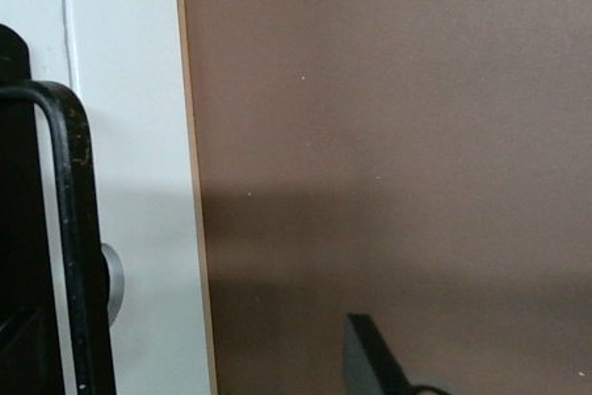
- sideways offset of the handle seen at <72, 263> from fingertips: Left by 3.9 cm.
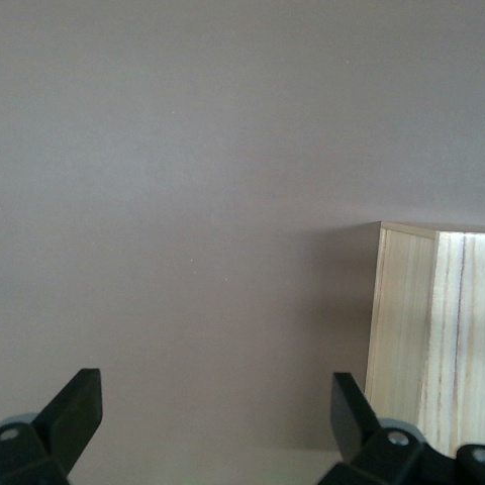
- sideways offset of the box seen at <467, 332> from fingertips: Right by 26.6 cm.
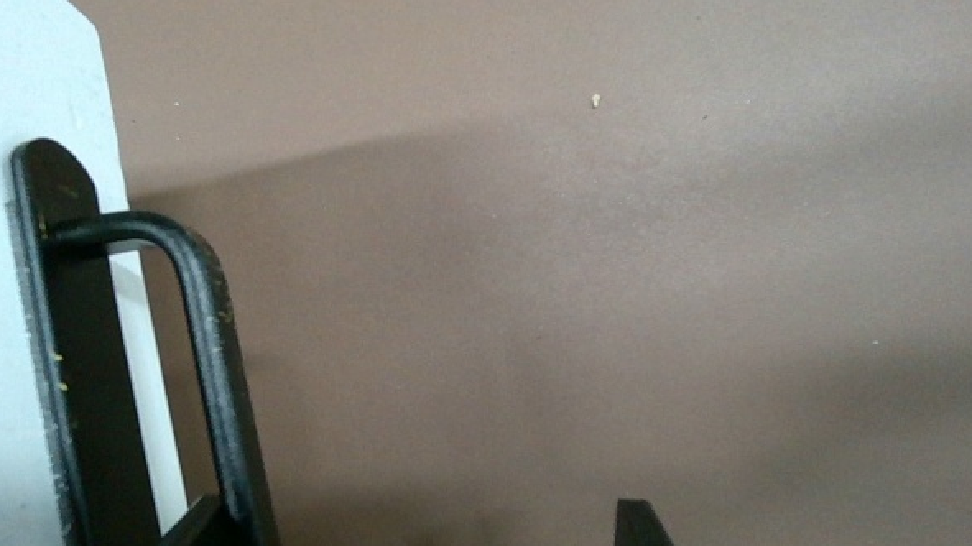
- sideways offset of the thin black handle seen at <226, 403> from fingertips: Left by 4.4 cm.
